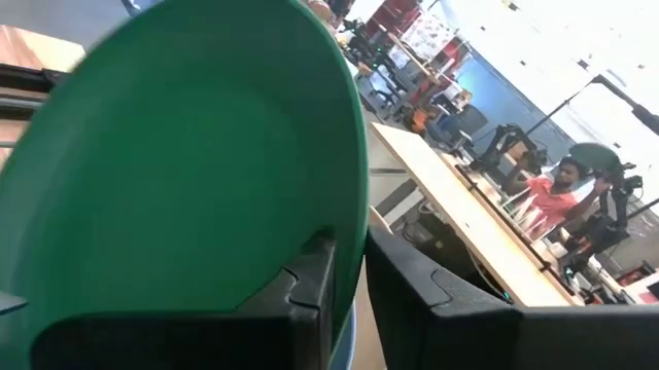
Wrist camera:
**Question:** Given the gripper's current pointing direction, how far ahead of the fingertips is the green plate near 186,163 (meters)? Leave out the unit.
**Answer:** 0.069

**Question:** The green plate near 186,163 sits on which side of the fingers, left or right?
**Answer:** left

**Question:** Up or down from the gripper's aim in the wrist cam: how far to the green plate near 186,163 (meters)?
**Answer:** 0.004 up

